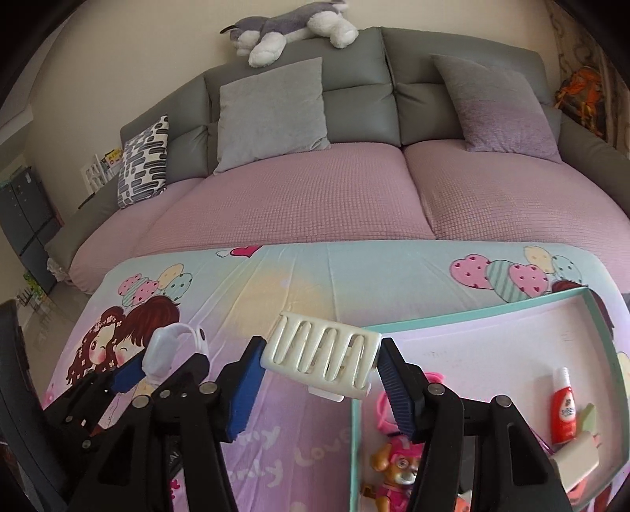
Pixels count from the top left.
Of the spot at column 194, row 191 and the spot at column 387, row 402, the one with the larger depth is the spot at column 194, row 191.
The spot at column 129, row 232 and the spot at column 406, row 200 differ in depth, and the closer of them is the spot at column 406, row 200.
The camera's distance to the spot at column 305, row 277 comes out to 30.2 centimetres.
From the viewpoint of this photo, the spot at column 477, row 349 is 18.5 centimetres away.
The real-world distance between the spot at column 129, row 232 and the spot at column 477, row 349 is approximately 96.6 centimetres.
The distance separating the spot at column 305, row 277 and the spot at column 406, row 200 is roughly 25.9 centimetres.
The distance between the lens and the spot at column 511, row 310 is 18.0 centimetres.
